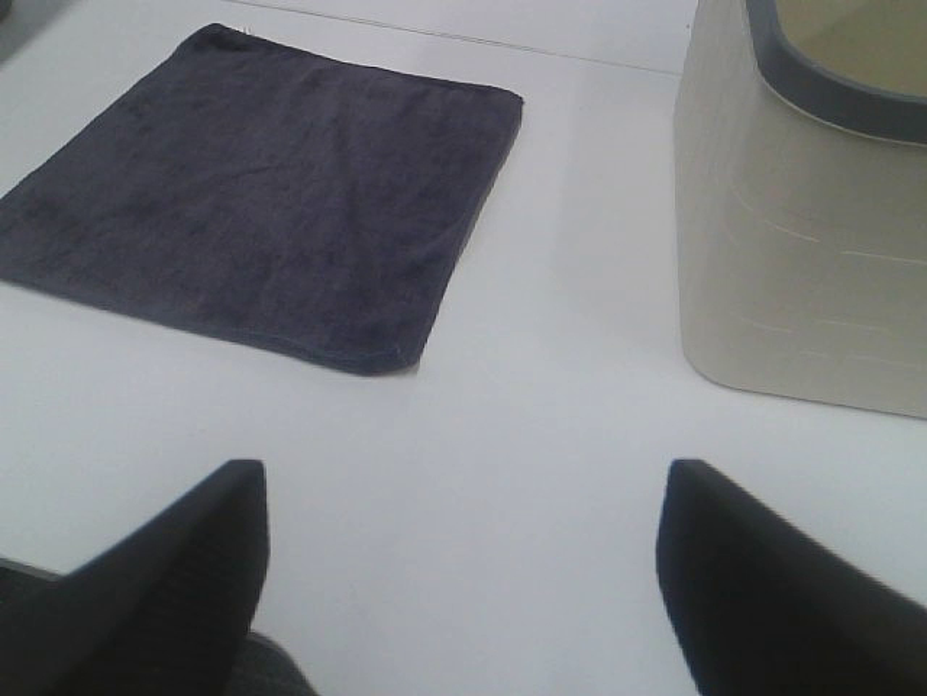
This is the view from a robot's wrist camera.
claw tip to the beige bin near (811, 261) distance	11 in.
